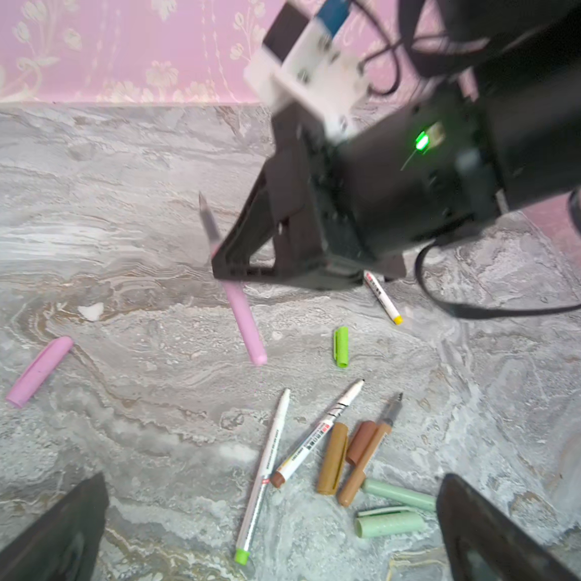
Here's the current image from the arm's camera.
Operator: After rotating the image 360 degrees, does the white pen at pixel (324,425) appear to the left of the pink pen cap at pixel (40,368)?
Robot: No
Operator: For the pink pen cap at pixel (40,368) to be kept by the crop, which half of the frame should be trimmed off, left or right?
Robot: Right
Operator: If you had to nudge the white pen at pixel (324,425) out of the gripper's reach, which direction, right or left, in the camera frame would you nudge it?
Robot: Right
